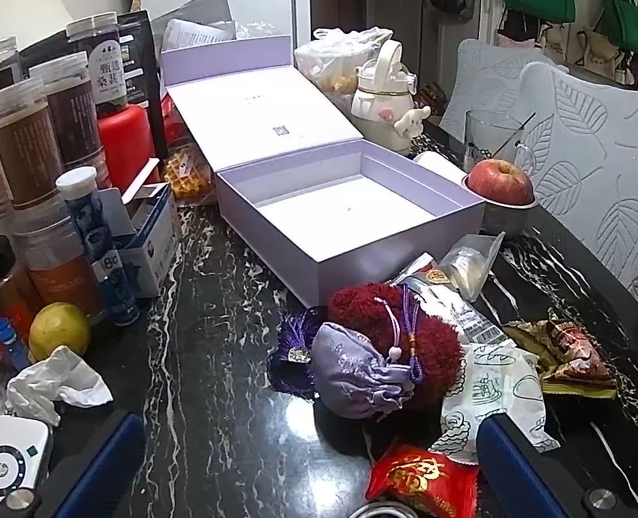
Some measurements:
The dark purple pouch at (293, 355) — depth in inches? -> I'd estimate 11.0 inches.
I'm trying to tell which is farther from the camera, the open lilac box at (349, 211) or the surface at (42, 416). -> The open lilac box at (349, 211) sits farther back.
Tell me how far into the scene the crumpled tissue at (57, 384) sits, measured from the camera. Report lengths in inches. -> Somewhere near 9.7 inches.
